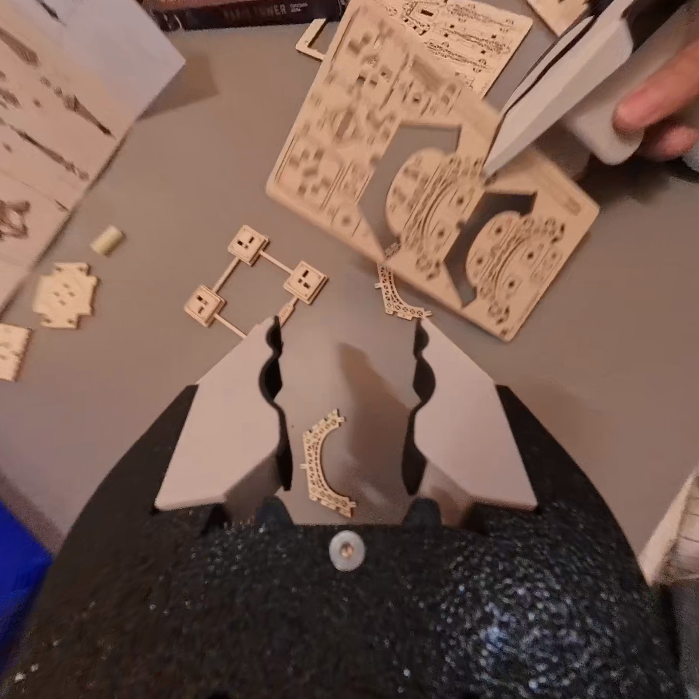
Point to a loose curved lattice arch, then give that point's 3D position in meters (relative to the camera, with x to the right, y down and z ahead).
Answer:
(313, 464), at (-0.024, 0.078, 0.200)

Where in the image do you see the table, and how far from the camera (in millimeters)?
(212,158), 254 millimeters

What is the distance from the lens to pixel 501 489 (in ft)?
0.208

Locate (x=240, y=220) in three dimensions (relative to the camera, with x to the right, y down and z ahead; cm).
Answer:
(-9.0, -10.5, 24.0)

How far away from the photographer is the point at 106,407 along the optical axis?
0.769ft

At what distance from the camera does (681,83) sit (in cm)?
12.7

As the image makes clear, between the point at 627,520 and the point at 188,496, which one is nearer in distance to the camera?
the point at 188,496

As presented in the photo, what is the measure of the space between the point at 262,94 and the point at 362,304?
211mm

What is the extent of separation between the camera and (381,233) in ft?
0.722

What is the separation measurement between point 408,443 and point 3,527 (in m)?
0.328

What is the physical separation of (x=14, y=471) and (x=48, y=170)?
9.97 inches

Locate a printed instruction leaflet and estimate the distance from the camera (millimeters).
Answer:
(56, 125), 243 millimeters

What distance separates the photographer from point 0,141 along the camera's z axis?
0.757ft

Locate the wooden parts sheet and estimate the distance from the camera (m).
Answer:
(435, 181), 0.150 m

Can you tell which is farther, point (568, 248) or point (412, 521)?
point (568, 248)

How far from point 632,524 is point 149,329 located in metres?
0.352

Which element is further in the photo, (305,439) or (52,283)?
(52,283)

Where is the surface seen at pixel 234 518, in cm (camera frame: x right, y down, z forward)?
(-2.5, 3.7, 6.4)

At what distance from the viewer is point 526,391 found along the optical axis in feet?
0.612

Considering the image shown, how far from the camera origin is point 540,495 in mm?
62

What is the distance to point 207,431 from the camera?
0.250ft
